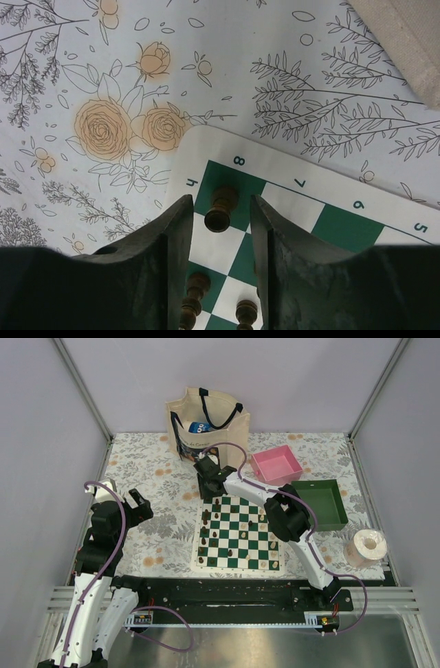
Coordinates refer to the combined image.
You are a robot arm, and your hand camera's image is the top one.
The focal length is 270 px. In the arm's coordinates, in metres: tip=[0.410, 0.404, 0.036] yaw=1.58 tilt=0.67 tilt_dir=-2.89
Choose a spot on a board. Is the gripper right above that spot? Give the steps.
Board: at (206, 148)
Where the gripper would land: (219, 202)
Error right in the image ≈ -0.012 m
Error up in the image ≈ 0.027 m
Image right, in the arm's axes = (cos(yaw), sin(yaw)) = (cos(1.58), sin(1.58)) = (-0.009, 1.000)
Image up, in the arm's axes = (-sin(yaw), cos(yaw)) = (-1.000, -0.009)
Move = error right × image right + error up × image up = -0.012 × (-0.009, 1.000) + 0.027 × (-1.000, -0.009) = (-0.027, -0.012) m
New position = tip + move = (0.410, 0.404) + (-0.027, -0.012) = (0.383, 0.392) m
Length of the move = √((-0.027)² + (-0.012)²) = 0.030 m
Lined up (within 0.02 m)? 0.030 ≥ 0.02, so no
